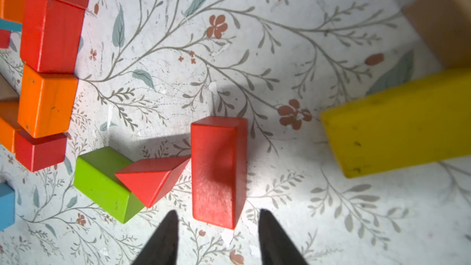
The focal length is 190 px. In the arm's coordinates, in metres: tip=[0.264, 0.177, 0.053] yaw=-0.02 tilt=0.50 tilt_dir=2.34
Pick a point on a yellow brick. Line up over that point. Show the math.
Yellow brick: at (407, 118)
Going straight down, the gripper lands at: (232, 204)
Error right in the image ≈ 0.077 m
Error up in the image ≈ 0.052 m
Image right, in the arm's axes = (cos(yaw), sin(yaw)) = (cos(-0.02), sin(-0.02)) = (1.000, -0.020)
Image up, in the arm's axes = (-sin(yaw), cos(yaw)) = (0.020, 1.000)
Move = error right · image right + error up · image up = 0.077 · (1.000, -0.020) + 0.052 · (0.020, 1.000) = (0.078, 0.050) m
Goal = tip + move = (0.264, 0.177) + (0.078, 0.050) = (0.342, 0.227) m
Distance to move = √(0.078² + 0.050²) = 0.093 m
Lined up before the move (within 0.02 m)? 0.093 ≥ 0.02, so no
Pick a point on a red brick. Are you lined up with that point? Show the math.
Red brick: at (217, 171)
Going straight down, the gripper lands at: (232, 204)
Error right in the image ≈ -0.009 m
Error up in the image ≈ 0.018 m
Image right, in the arm's axes = (cos(yaw), sin(yaw)) = (cos(-0.02), sin(-0.02)) = (1.000, -0.020)
Image up, in the arm's axes = (-sin(yaw), cos(yaw)) = (0.020, 1.000)
Move = error right · image right + error up · image up = -0.009 · (1.000, -0.020) + 0.018 · (0.020, 1.000) = (-0.009, 0.018) m
Goal = tip + move = (0.264, 0.177) + (-0.009, 0.018) = (0.255, 0.195) m
Distance to move = √((-0.009)² + 0.018²) = 0.02012 m
Lined up (within 0.02 m)? 0.02012 ≥ 0.02, so no
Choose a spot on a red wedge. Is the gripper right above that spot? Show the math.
Red wedge: at (150, 180)
Going straight down, the gripper lands at: (232, 204)
Error right in the image ≈ -0.061 m
Error up in the image ≈ 0.003 m
Image right, in the arm's axes = (cos(yaw), sin(yaw)) = (cos(-0.02), sin(-0.02)) = (1.000, -0.020)
Image up, in the arm's axes = (-sin(yaw), cos(yaw)) = (0.020, 1.000)
Move = error right · image right + error up · image up = -0.061 · (1.000, -0.020) + 0.003 · (0.020, 1.000) = (-0.061, 0.004) m
Goal = tip + move = (0.264, 0.177) + (-0.061, 0.004) = (0.203, 0.181) m
Distance to move = √((-0.061)² + 0.004²) = 0.061 m
Lined up (within 0.02 m)? 0.061 ≥ 0.02, so no
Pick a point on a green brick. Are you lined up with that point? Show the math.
Green brick: at (101, 182)
Going straight down, the gripper lands at: (232, 204)
Error right in the image ≈ -0.110 m
Error up in the image ≈ -0.007 m (measured parallel to the ground, though from here the point appears above the landing spot)
Image right, in the arm's axes = (cos(yaw), sin(yaw)) = (cos(-0.02), sin(-0.02)) = (1.000, -0.020)
Image up, in the arm's axes = (-sin(yaw), cos(yaw)) = (0.020, 1.000)
Move = error right · image right + error up · image up = -0.110 · (1.000, -0.020) + (-0.007) · (0.020, 1.000) = (-0.110, -0.005) m
Goal = tip + move = (0.264, 0.177) + (-0.110, -0.005) = (0.154, 0.172) m
Distance to move = √((-0.110)² + (-0.005)²) = 0.110 m
Lined up (within 0.02 m)? 0.110 ≥ 0.02, so no
